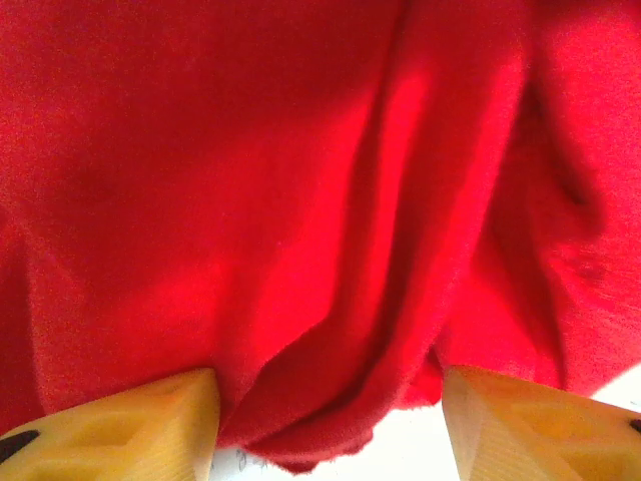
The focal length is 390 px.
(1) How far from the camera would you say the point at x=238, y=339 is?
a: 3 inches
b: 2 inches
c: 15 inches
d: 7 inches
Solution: a
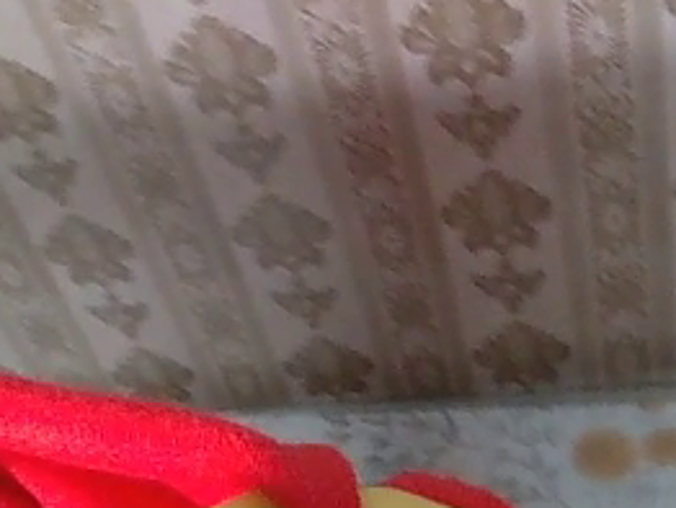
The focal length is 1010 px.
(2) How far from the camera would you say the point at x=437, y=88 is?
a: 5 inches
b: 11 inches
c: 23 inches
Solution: c
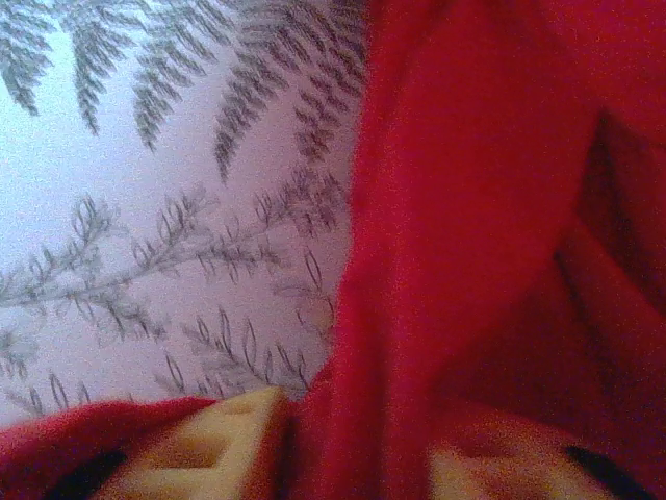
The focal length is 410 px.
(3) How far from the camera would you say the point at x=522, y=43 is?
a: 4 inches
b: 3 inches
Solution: a
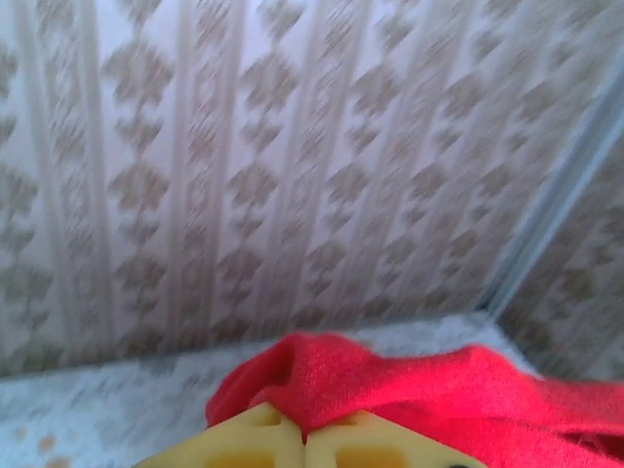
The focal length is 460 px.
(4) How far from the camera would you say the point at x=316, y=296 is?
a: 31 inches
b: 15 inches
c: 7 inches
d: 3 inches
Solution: a
